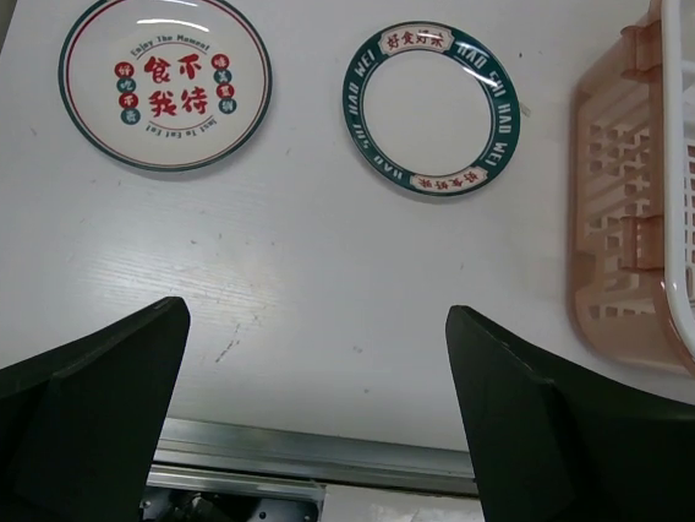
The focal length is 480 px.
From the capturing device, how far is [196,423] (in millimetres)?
433

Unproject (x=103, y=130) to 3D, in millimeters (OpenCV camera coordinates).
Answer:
(-230, -123, 443)

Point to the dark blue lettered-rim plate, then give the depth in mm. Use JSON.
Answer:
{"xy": [432, 108], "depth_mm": 530}

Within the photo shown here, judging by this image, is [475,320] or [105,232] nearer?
[475,320]

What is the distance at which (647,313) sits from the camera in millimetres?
397

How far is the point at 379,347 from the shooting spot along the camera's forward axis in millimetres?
477

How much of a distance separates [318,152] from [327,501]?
337mm

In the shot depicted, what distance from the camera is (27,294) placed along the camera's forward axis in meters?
0.419

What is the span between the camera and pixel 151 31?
47.3cm

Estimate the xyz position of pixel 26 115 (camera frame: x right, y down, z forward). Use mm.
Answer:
(-305, -137, 441)

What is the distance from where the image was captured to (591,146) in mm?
516

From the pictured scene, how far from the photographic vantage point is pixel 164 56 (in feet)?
1.550

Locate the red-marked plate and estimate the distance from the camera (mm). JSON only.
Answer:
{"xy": [165, 79], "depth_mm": 469}

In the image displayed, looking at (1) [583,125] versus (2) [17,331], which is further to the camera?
(1) [583,125]

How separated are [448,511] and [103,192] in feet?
1.463

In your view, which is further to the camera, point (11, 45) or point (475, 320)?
point (11, 45)

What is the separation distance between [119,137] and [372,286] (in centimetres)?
28.3

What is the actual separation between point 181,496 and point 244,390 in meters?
0.102

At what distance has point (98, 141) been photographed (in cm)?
43.3
